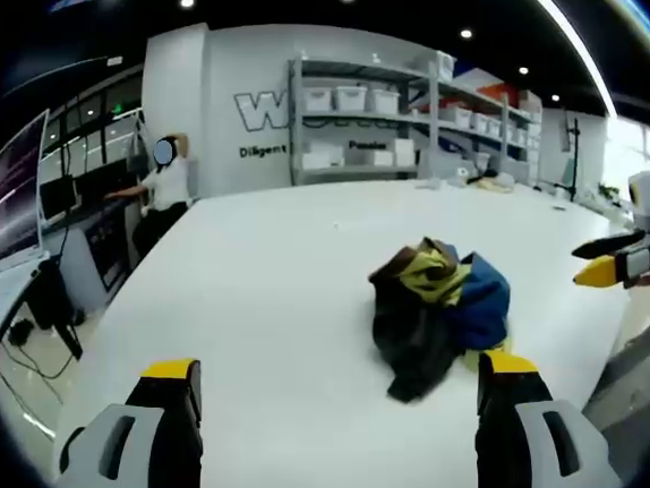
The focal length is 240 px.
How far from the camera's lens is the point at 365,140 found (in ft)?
9.254

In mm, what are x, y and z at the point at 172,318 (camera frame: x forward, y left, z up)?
(281, 218, -104)

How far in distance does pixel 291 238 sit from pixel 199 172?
6.950 feet

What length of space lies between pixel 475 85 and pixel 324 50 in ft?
8.822

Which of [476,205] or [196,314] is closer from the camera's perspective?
[196,314]

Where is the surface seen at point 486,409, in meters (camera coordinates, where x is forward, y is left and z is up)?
(0.059, -0.060, -0.063)

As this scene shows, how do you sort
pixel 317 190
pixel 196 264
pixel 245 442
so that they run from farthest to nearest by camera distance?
pixel 317 190
pixel 196 264
pixel 245 442

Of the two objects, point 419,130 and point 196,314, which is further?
point 419,130

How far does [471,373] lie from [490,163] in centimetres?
382.8

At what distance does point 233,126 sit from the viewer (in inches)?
90.91

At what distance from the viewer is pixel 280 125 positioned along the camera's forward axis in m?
2.467

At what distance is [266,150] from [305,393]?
270.3 centimetres

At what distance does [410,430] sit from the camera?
144 millimetres

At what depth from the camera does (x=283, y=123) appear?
247.4 centimetres

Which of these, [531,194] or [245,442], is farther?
[531,194]

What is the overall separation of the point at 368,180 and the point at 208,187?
191.0 cm

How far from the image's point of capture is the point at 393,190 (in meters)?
0.989

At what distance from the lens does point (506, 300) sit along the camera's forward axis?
0.610 ft

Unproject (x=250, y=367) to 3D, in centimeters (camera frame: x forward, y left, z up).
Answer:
(21.8, 7.8, -12.7)

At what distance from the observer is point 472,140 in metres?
3.221

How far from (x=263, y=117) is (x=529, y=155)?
4472mm

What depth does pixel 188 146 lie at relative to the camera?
198.0 centimetres

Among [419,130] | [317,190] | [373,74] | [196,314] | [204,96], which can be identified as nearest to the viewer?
[196,314]
